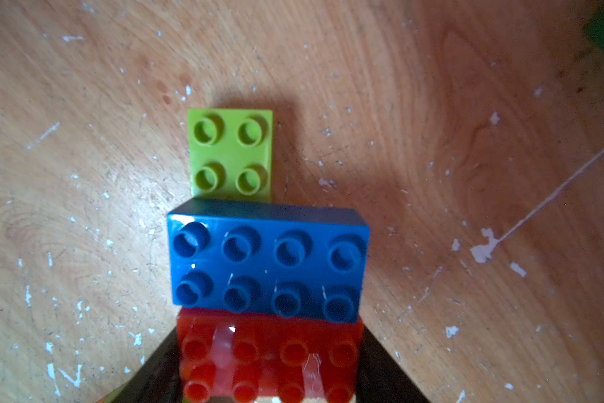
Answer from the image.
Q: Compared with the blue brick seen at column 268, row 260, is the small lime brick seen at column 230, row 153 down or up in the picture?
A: up
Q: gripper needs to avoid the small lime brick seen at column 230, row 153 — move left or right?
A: right
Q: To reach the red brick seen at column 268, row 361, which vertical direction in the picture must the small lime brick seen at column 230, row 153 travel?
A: down
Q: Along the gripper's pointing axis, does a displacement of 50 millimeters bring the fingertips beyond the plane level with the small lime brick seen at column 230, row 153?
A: yes
